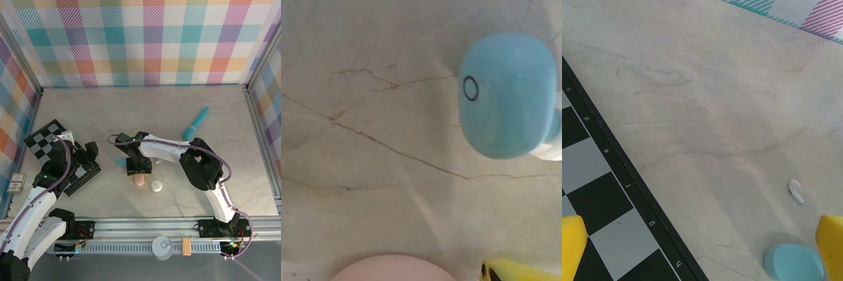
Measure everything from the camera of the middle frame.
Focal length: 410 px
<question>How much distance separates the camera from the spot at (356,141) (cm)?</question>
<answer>~8.3 cm.</answer>
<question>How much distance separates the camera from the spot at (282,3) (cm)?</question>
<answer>~6.8 cm.</answer>
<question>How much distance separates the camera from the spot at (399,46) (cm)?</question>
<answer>~7.4 cm.</answer>
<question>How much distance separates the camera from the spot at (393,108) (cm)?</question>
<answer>~8.0 cm.</answer>
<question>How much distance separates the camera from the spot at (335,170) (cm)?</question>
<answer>~8.6 cm.</answer>
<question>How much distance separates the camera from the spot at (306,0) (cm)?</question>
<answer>~6.8 cm.</answer>
